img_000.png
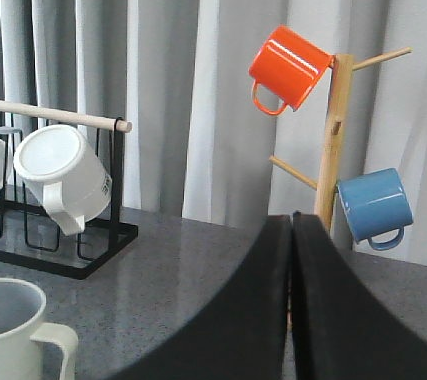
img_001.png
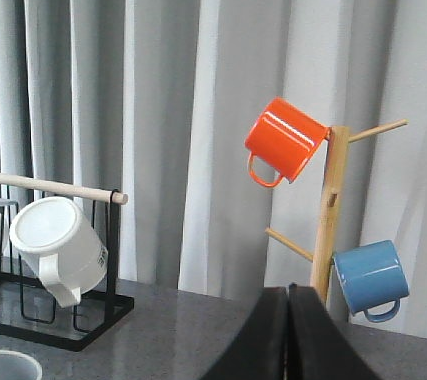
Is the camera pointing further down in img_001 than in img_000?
no

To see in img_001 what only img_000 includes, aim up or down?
down

